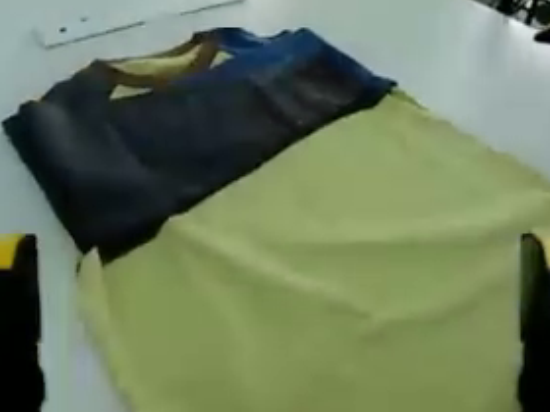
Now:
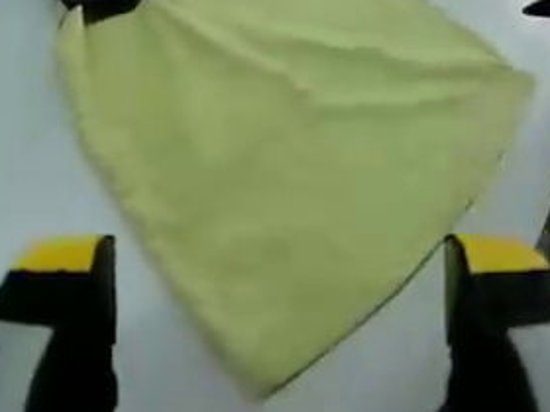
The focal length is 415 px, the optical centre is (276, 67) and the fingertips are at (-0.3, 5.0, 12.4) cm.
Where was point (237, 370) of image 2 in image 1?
out of view
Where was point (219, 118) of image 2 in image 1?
[268, 371]
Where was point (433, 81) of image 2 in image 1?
[491, 250]
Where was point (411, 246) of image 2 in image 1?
out of view
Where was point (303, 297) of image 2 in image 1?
out of view
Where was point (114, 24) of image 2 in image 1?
[136, 258]
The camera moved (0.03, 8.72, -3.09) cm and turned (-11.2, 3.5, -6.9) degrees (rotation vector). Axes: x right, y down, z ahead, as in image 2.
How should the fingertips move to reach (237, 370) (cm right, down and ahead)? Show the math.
Match in image 1: out of view, so can't triangulate
Estimated depth ~ 13.0 cm
Right of the camera ~ -1.5 cm
Down from the camera ~ 11.9 cm
Offset = (right, down, depth) - fingertips = (-1.5, 11.9, 13.0) - (-0.3, 5.0, 12.4) = (-1.2, 6.9, 0.6) cm
Between the fingers? no
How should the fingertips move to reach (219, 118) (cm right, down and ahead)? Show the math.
Match in image 1: (268, 371)
Lens distortion: too large to triangulate
Estimated depth ~ 22.5 cm
Right of the camera = (x - centre x) * depth / focal length = (219 - 276) * 22.5 / 415 = -3.1 cm
Down from the camera = (y - centre y) * depth / focal length = (118 - 67) * 22.5 / 415 = 2.8 cm
Offset = (right, down, depth) - fingertips = (-3.1, 2.8, 22.5) - (-0.3, 5.0, 12.4) = (-2.8, -2.2, 10.1) cm
Between the fingers? no
